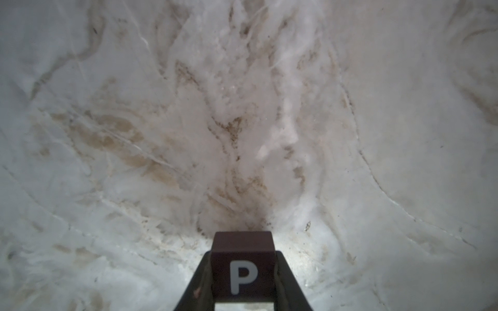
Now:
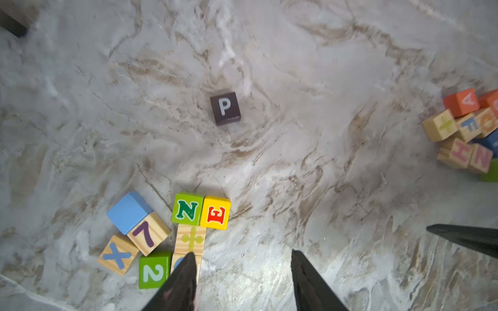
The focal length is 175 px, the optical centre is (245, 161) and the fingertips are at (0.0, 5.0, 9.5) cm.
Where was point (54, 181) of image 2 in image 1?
out of view
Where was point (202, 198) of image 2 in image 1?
out of view
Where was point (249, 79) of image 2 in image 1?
[313, 198]
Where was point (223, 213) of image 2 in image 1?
out of view
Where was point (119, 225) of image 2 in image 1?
out of view
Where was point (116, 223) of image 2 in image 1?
out of view
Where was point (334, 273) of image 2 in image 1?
out of view
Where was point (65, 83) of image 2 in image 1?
out of view
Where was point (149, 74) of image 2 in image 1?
[112, 150]
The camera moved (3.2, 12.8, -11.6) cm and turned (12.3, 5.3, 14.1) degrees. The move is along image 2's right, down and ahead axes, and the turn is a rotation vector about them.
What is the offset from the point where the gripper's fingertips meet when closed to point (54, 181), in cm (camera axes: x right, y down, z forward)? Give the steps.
Same point in image 1: out of view, so can't triangulate
Estimated depth ≈ 18.7 cm
Right of the camera ≈ -20.5 cm
Down from the camera ≈ 1.9 cm
Offset = (right, down, depth) − fingertips = (-20.5, 1.9, 18.7) − (0.0, 5.0, 9.5) = (-20.5, -3.1, 9.2) cm
If I closed now, would that point be between the fingertips? no
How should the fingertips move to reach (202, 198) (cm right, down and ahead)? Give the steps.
Same point in image 1: out of view, so can't triangulate
Estimated depth ≈ 18.5 cm
Right of the camera ≈ -4.5 cm
Down from the camera ≈ 3.7 cm
Offset = (right, down, depth) − fingertips = (-4.5, 3.7, 18.5) − (0.0, 5.0, 9.5) = (-4.5, -1.3, 9.0) cm
If I closed now, would that point be between the fingertips? no
